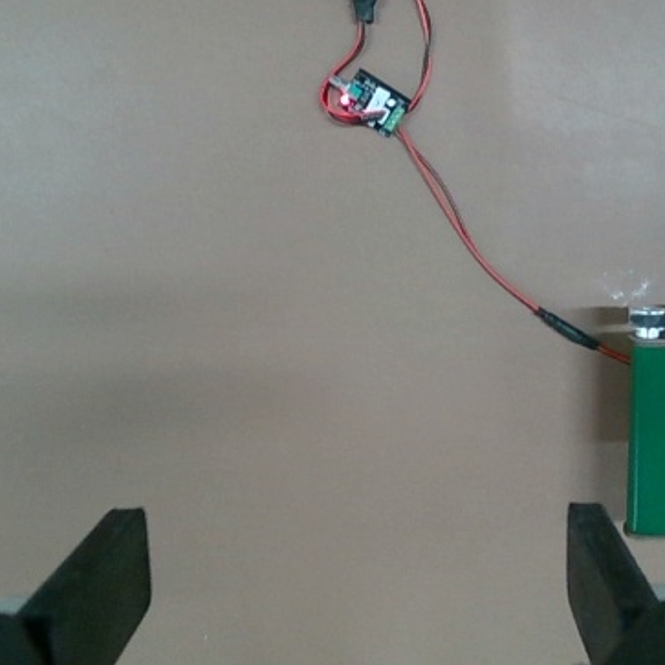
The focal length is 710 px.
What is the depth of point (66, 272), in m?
0.58
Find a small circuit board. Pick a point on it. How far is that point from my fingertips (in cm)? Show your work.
Where the fingertips would meet: at (362, 522), depth ≈ 16.4 cm
Small circuit board: at (370, 98), depth ≈ 56.3 cm
Ahead = object depth − fingertip depth = 56.3 − 16.4 = 39.9 cm
Right of the fingertips ≈ -1.8 cm
Down from the fingertips ≈ -18.6 cm
Straight-line distance = √(ahead² + right² + down²) = √(39.9² + (-1.8)² + (-18.6)²) = 44.1 cm
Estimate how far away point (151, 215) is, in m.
0.58
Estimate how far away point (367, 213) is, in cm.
58.3
